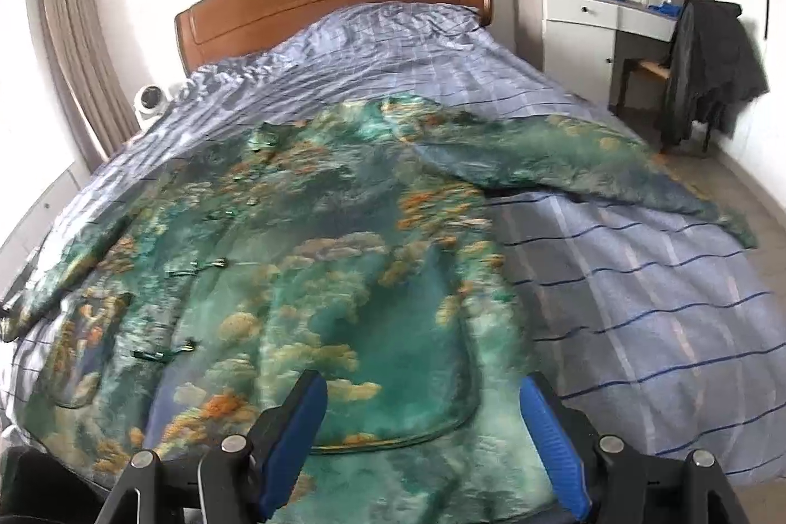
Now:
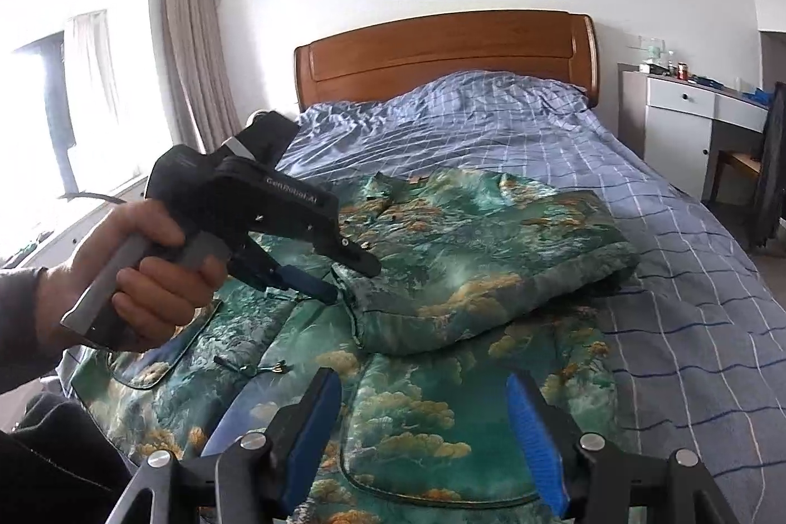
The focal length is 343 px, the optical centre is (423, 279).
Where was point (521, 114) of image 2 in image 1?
[410, 41]
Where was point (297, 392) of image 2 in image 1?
[207, 366]
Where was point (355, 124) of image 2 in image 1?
[241, 78]
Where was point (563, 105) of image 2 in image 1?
[453, 26]
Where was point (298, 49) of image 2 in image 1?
[178, 16]
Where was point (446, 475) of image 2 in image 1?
[361, 418]
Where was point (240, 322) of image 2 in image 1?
[149, 309]
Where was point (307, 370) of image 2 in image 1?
[214, 340]
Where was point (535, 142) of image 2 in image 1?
[424, 65]
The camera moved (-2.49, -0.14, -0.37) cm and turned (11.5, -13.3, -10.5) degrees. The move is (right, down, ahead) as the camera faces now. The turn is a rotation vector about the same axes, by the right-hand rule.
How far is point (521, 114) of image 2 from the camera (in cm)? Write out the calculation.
In image 1: (410, 41)
Lens distortion: too large to triangulate
Depth: about 125.8 cm
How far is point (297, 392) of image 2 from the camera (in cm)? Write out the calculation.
In image 1: (207, 366)
Lens distortion: too large to triangulate
Depth: about 22.2 cm
